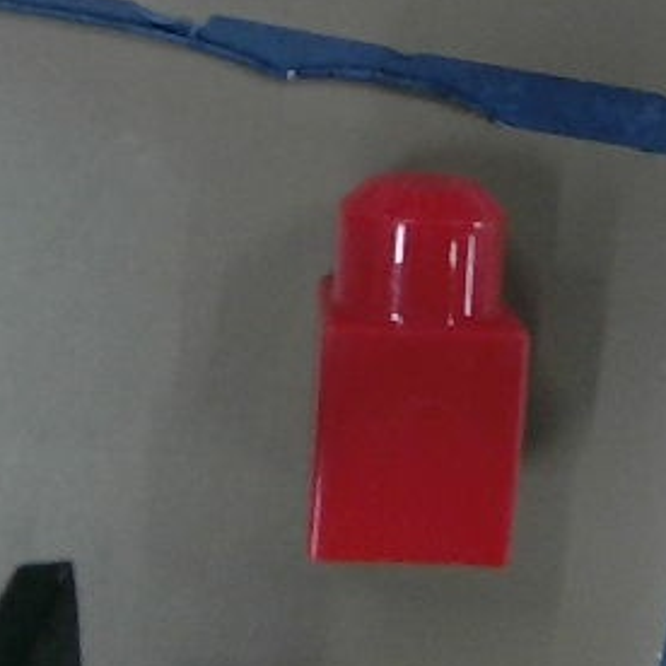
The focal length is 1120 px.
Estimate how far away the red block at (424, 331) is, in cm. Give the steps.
Real size: about 5.9 cm
Opposite edges: (414, 560), (431, 177)
Size in the image = sqrt((431 - 414)^2 + (560 - 177)^2) = 383 px
Depth = focal length * real size / size in the image = 1120 * 5.9 / 383 = 17.3 cm
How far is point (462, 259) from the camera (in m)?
0.17
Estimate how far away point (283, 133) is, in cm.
19.2
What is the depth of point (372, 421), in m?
0.17
